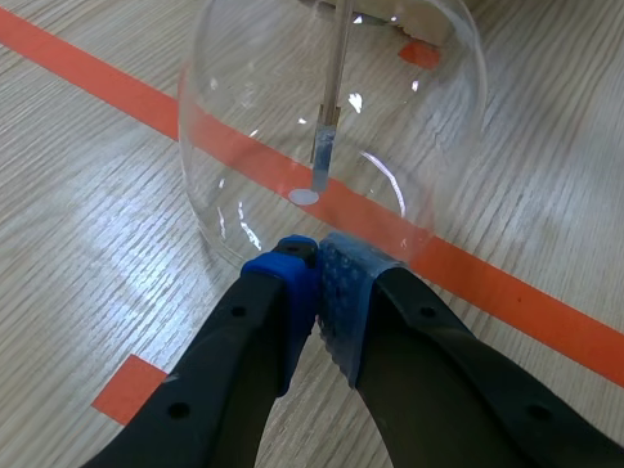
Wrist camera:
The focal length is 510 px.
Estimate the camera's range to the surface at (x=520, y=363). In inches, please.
Around 6.8 in.

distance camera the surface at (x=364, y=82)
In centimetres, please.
24.7 cm from the camera.

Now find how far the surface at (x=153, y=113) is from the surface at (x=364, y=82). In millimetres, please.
About 101 mm apart.

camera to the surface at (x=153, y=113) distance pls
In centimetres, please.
About 22.2 cm.

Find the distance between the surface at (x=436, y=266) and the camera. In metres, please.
0.192 m.

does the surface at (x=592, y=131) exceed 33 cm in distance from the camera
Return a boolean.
False

